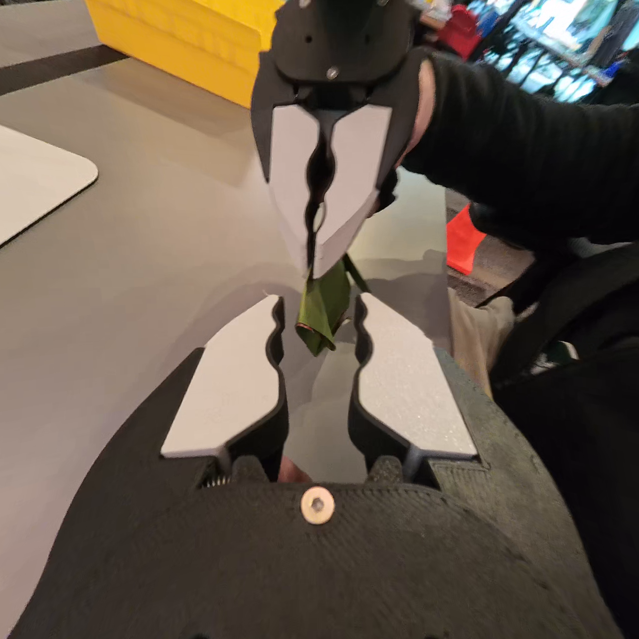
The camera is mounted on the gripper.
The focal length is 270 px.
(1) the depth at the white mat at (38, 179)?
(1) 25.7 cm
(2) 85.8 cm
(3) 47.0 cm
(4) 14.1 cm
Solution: (1) 25.7 cm
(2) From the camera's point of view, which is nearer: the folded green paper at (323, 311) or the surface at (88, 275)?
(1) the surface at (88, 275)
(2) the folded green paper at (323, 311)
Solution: (2) the folded green paper at (323, 311)
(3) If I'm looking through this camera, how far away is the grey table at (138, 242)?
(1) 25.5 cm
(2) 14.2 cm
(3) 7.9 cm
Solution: (1) 25.5 cm
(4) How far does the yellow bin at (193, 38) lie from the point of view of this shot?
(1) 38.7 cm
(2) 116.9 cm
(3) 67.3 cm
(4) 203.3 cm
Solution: (1) 38.7 cm
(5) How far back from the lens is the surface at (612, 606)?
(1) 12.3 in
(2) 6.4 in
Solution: (2) 6.4 in
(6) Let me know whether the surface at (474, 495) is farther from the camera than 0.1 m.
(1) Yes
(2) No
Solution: (2) No
